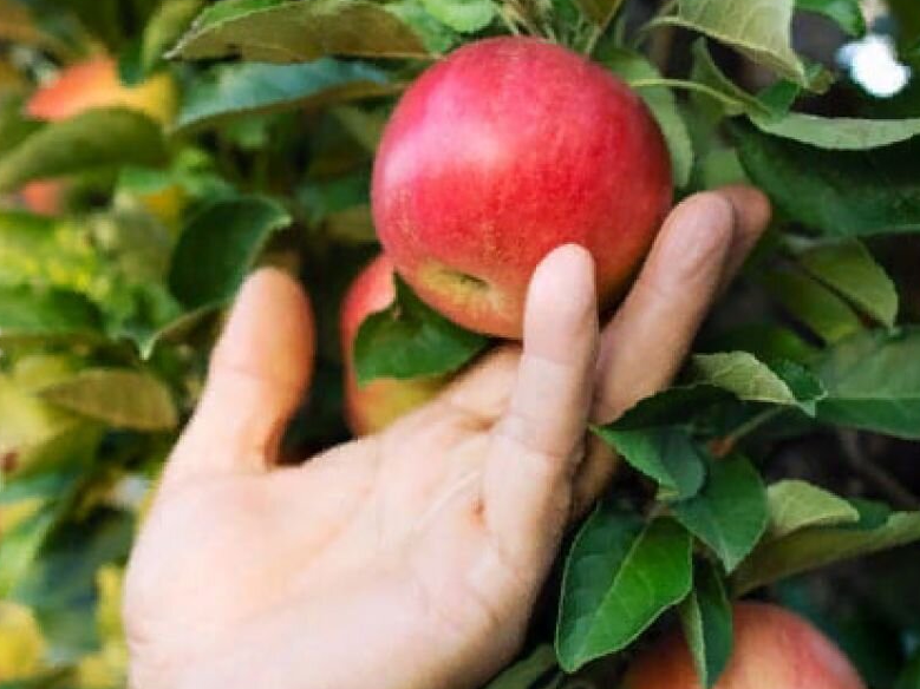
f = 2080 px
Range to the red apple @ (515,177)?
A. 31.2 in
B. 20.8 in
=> B
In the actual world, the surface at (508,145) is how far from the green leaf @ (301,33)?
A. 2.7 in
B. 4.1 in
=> A
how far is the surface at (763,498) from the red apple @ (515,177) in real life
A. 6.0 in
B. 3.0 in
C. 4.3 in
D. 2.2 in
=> C
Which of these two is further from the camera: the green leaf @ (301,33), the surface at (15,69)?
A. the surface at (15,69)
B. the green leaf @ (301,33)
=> A
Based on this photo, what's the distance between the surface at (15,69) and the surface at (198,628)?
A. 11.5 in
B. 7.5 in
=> A
